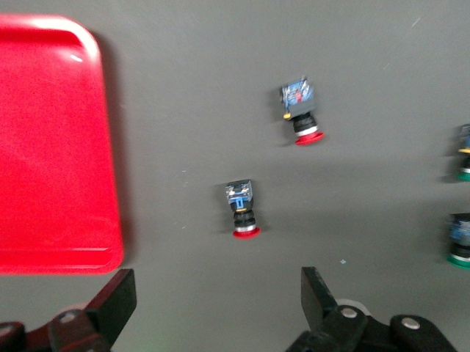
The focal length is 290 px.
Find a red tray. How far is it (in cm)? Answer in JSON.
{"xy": [59, 218], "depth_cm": 41.2}
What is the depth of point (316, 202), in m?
0.41
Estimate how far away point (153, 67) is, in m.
0.36
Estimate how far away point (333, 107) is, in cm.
37.5
